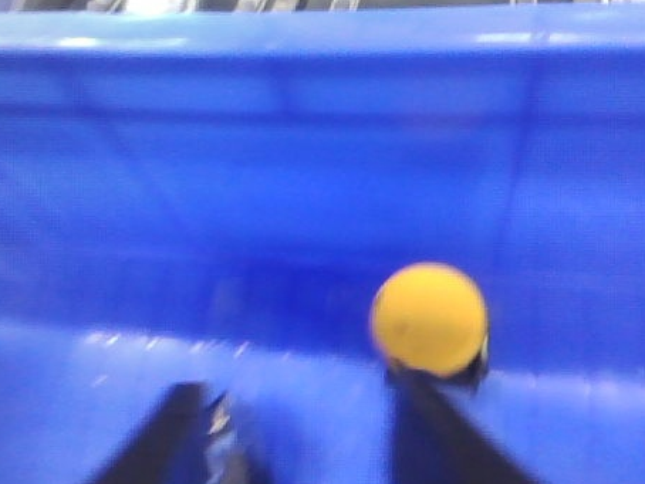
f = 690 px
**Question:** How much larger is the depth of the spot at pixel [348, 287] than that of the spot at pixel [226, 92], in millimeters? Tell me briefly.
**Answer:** Around 105 mm deeper.

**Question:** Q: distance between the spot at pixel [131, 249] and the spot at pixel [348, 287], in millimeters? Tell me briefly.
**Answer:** It comes to 106 mm.

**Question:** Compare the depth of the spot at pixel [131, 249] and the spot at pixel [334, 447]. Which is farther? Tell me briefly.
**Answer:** I think the spot at pixel [131, 249].

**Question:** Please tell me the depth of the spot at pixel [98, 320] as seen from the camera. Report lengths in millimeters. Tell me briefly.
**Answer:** It's 327 mm away.

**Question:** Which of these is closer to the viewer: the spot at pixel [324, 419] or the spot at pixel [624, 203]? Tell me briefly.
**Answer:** The closer one is the spot at pixel [624, 203].

